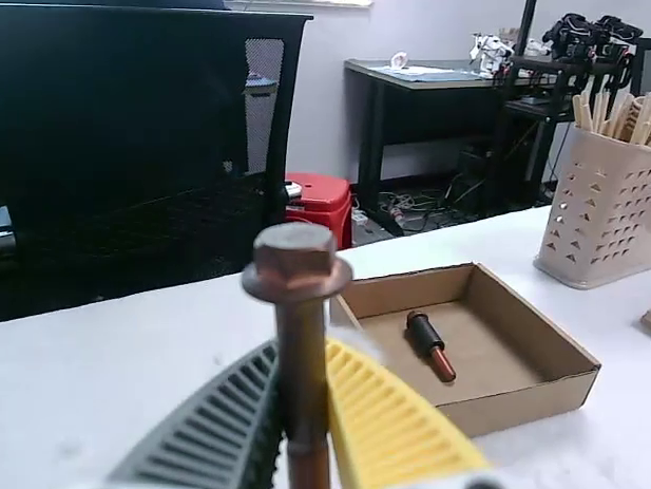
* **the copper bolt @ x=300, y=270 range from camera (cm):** 9.3
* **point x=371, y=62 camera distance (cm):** 228.5
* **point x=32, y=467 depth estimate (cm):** 30.9
